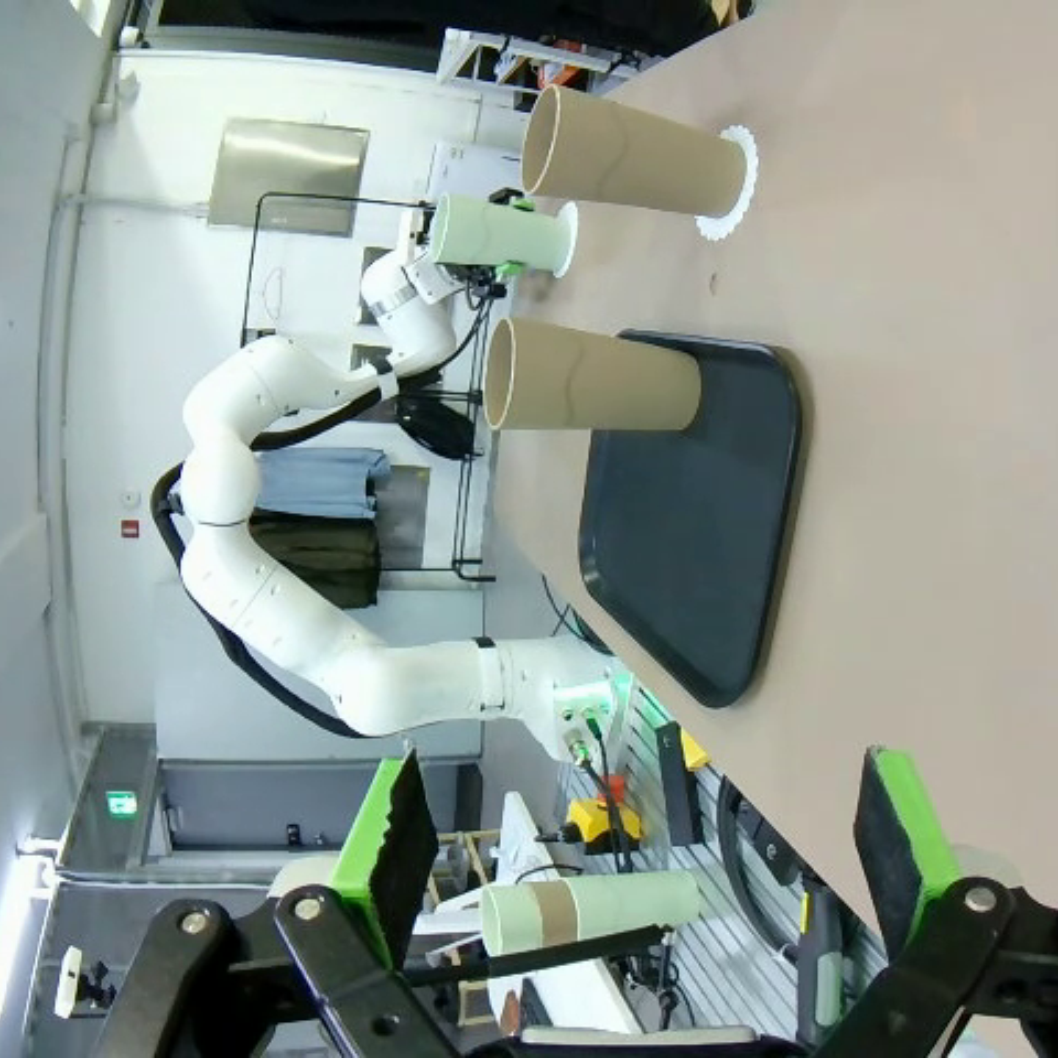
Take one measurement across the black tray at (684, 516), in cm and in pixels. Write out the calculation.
Real span ~ 26.4 cm
Edge pixels: (663, 666), (710, 341)
Apparent span = sqrt((710 - 663)**2 + (666 - 341)**2) = 328 px
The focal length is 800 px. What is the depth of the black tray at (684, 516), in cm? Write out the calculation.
Distance = focal length * real span / apparent span = 800 * 26.4 / 328 = 64.4 cm
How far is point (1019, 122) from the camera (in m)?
0.33
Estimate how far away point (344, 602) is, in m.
4.10
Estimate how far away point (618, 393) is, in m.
0.59
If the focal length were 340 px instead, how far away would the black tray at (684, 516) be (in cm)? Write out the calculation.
Distance = focal length * real span / apparent span = 340 * 26.4 / 328 = 27.4 cm
